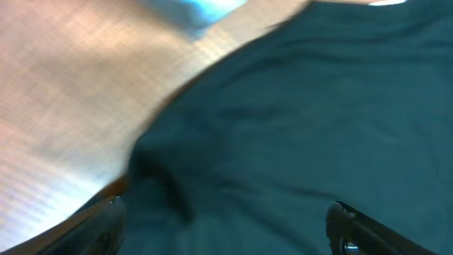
Q1. I want to know the distance between the gripper fingertips and the dark fabric seen at (297, 127).
A1. 14.6 centimetres

